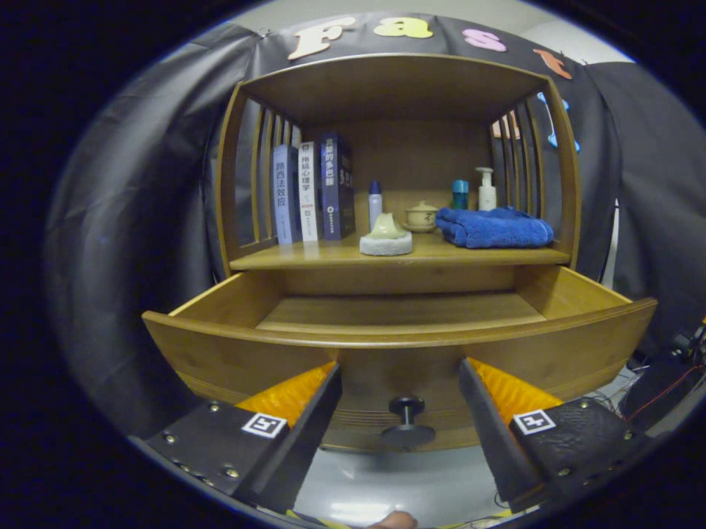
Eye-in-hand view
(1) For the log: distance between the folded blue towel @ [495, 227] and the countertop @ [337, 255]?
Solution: around 0.239m
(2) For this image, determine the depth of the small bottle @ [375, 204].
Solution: around 0.534m
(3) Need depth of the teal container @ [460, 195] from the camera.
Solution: around 0.506m
